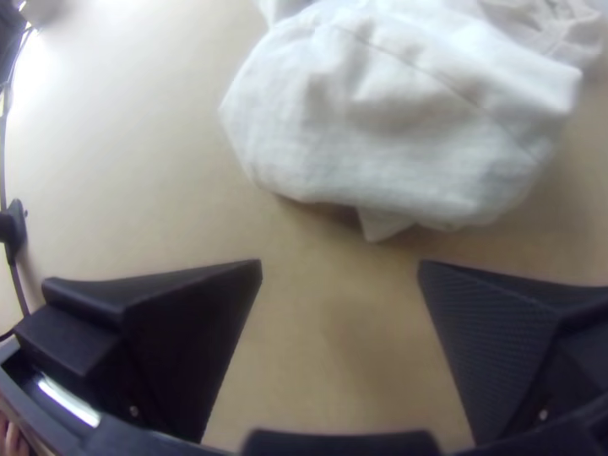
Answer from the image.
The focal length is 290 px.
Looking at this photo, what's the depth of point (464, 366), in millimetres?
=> 75 mm
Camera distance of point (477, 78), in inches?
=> 2.9 in
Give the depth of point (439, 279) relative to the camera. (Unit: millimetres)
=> 93 mm
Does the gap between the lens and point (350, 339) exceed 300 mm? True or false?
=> false
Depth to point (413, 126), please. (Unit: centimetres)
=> 9.1 cm
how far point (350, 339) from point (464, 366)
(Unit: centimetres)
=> 7.3 cm
